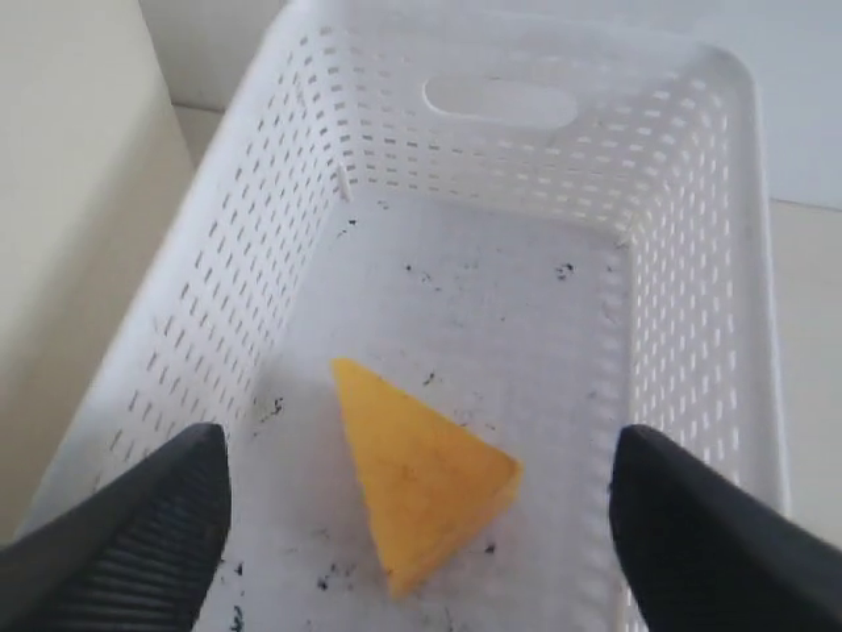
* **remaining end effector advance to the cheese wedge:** 51 mm
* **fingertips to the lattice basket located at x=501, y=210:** 166 mm
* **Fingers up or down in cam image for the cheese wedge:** down
